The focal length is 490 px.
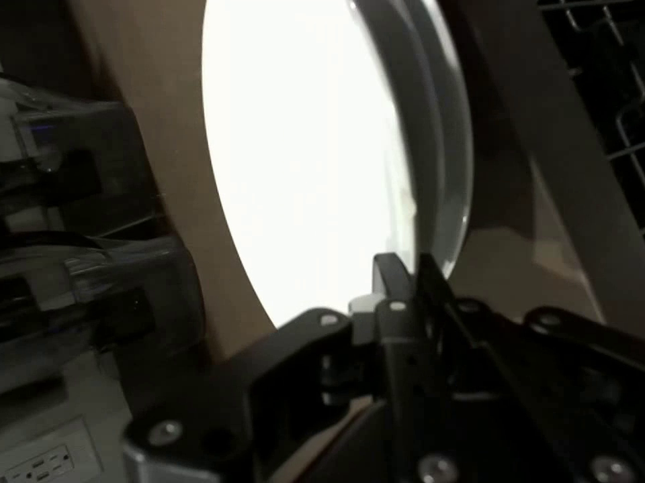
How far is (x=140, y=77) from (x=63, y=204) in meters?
0.181

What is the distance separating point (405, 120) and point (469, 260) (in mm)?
68

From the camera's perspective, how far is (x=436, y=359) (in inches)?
3.94

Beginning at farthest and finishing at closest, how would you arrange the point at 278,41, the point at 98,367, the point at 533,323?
the point at 98,367 → the point at 278,41 → the point at 533,323

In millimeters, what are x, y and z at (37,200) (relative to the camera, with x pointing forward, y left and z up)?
(561, 325, 47)

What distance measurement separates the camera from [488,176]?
182 millimetres

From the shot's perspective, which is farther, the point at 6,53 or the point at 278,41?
the point at 6,53

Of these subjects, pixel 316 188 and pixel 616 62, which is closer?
pixel 316 188

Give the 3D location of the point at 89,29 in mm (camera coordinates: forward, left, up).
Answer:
(637, 301, 275)

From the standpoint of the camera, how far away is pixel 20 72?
0.698 metres

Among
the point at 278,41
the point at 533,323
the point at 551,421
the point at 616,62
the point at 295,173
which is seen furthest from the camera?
the point at 616,62

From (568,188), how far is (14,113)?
1.855 ft

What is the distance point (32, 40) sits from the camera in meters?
0.708

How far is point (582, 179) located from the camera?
0.176m

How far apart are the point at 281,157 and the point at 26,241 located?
335mm

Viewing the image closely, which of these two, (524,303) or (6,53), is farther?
(6,53)

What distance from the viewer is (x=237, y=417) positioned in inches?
3.52

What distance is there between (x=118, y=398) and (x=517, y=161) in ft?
1.901

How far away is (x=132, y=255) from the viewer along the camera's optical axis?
21.20 inches

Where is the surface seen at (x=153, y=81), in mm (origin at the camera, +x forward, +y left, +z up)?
(482, 165, 157)

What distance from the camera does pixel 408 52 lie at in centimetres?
16.5

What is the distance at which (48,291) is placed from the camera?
51.0 cm

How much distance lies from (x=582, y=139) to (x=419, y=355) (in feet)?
0.418
